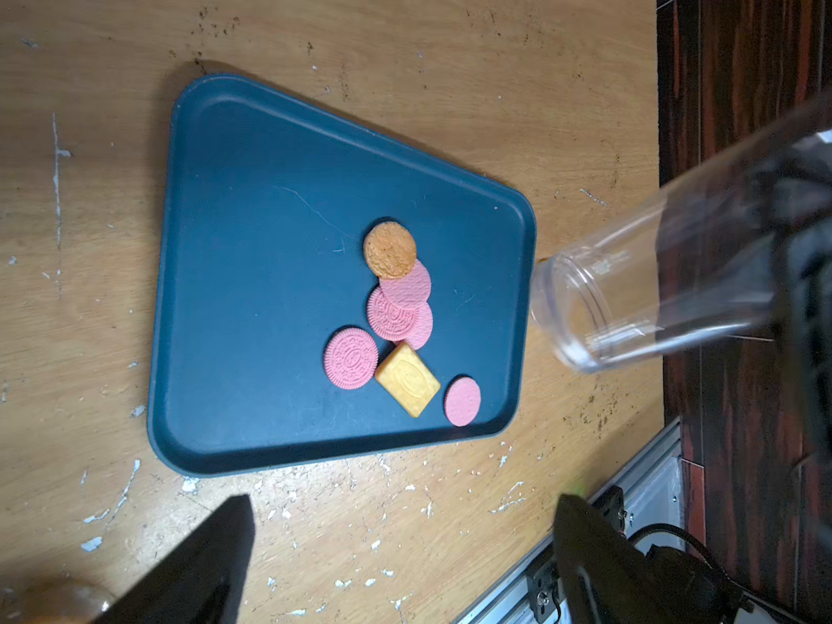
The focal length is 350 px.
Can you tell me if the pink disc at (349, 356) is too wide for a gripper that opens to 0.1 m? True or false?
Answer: false
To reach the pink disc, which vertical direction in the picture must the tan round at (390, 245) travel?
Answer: down
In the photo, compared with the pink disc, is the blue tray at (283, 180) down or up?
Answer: up
